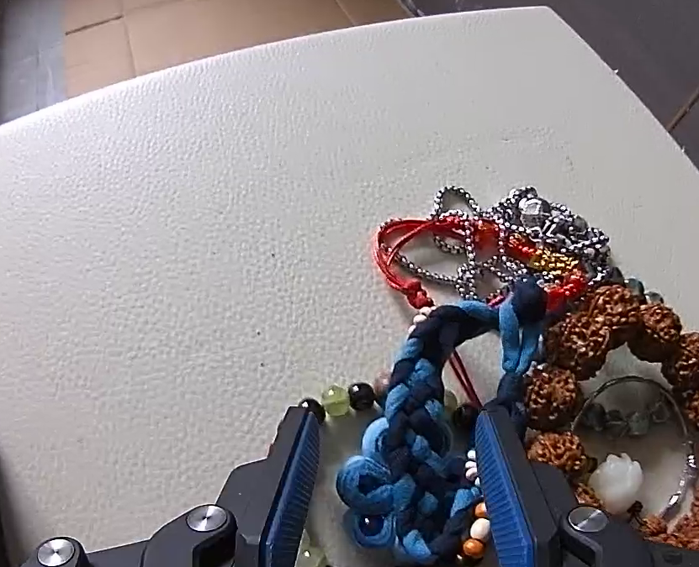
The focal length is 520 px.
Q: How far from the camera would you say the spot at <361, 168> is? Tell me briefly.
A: It's roughly 18.0 cm from the lens.
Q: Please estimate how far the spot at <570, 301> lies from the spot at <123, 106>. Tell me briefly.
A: It's about 17.6 cm.
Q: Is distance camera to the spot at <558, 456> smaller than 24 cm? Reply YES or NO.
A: YES
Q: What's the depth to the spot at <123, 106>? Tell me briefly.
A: Depth: 18.2 cm.
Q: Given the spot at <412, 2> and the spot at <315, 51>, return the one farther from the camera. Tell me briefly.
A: The spot at <412, 2> is further.
